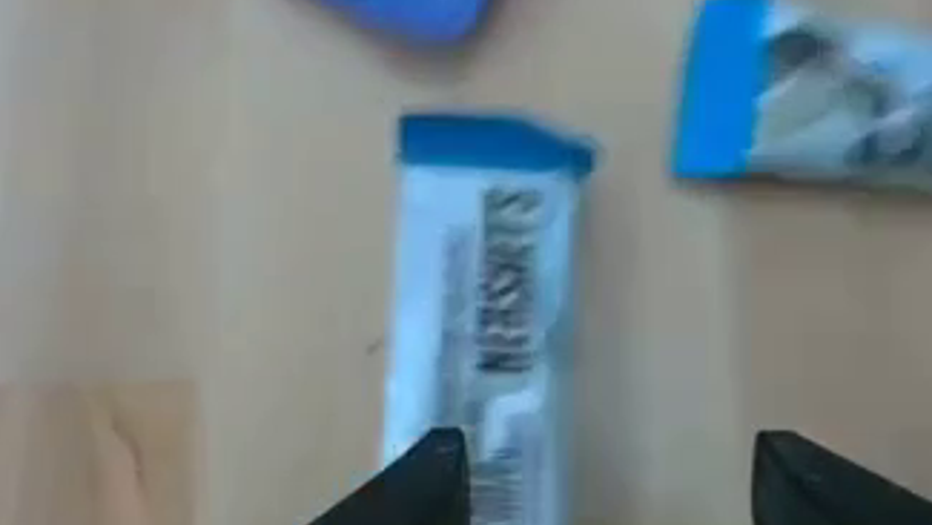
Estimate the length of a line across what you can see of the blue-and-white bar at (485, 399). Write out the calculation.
True span ≈ 2.8 cm
Opposite edges: (386, 398), (569, 400)
Span in the image = √((569 − 386)² + (400 − 398)²) = 183 px
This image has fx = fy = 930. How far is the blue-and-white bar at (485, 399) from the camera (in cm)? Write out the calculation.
Depth = focal length × true span ÷ span in the image = 930 × 2.8 ÷ 183 = 14.2 cm
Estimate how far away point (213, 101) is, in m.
0.16
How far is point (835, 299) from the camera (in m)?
0.16
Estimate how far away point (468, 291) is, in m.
0.15
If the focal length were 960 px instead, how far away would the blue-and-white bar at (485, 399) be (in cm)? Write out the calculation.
Depth = focal length × true span ÷ span in the image = 960 × 2.8 ÷ 183 = 14.7 cm
